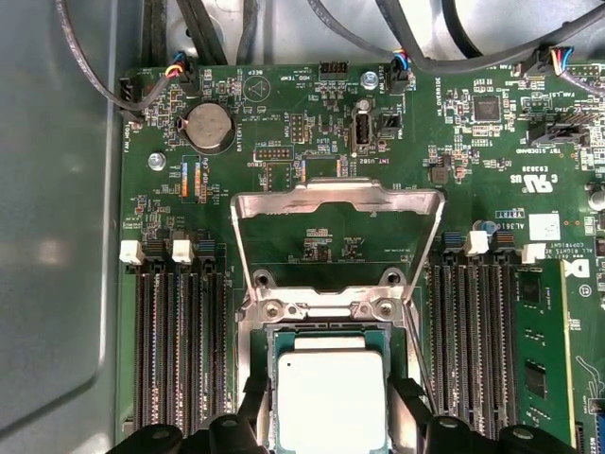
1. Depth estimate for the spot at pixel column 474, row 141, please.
I'd estimate 16.4 centimeters.
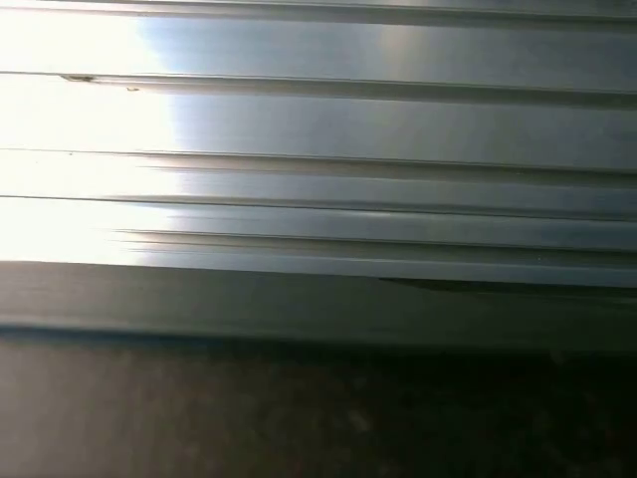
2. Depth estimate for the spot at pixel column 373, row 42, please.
I'd estimate 19.4 centimeters.
